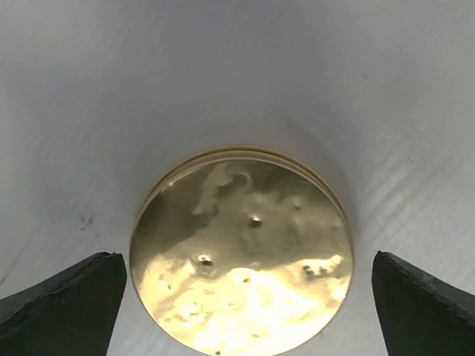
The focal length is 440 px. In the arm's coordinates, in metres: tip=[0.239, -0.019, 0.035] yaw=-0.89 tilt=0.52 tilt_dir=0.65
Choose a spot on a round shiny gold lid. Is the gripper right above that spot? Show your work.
Round shiny gold lid: at (241, 248)
Spot straight below the gripper: (245, 256)
Offset right in the picture ~ -0.001 m
Offset up in the picture ~ 0.003 m
Picture right, in the arm's axes = (cos(yaw), sin(yaw)) = (cos(-0.89), sin(-0.89)) = (0.629, -0.777)
Picture up, in the arm's axes = (-sin(yaw), cos(yaw)) = (0.777, 0.629)
Move = offset right * picture right + offset up * picture up = -0.001 * (0.629, -0.777) + 0.003 * (0.777, 0.629) = (0.002, 0.003) m
Goal = tip + move = (0.239, -0.019) + (0.002, 0.003) = (0.241, -0.016) m
Length of the move = sqrt(0.002**2 + 0.003**2) = 0.004 m
Lined up (within 0.02 m)? 0.004 < 0.02, so yes
